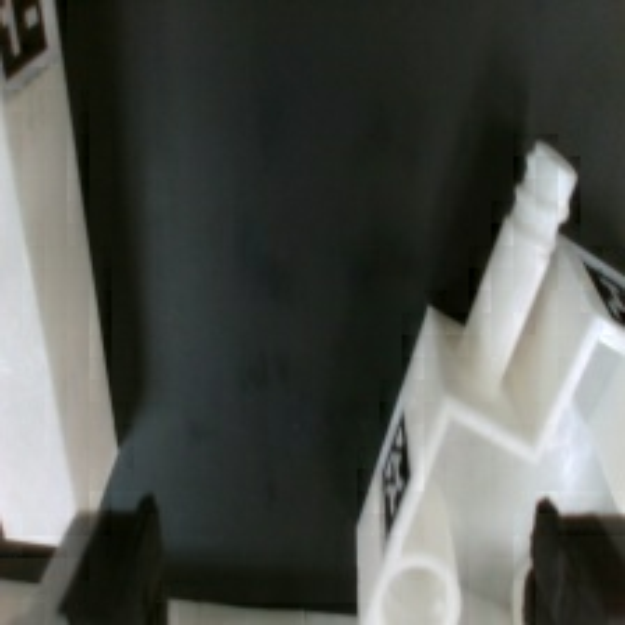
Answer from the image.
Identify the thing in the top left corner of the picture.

It is a black-and-white square marker tag on a white object.

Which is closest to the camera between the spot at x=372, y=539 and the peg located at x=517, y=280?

The peg located at x=517, y=280.

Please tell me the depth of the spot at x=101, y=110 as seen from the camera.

~14.5 centimeters.

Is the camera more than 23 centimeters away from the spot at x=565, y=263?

Nope.

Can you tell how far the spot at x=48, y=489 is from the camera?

~15.9 centimeters.

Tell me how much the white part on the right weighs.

Can't tell from the photo

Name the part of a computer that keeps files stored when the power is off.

The storage drive, such as an SSD

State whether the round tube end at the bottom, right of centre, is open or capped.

Open

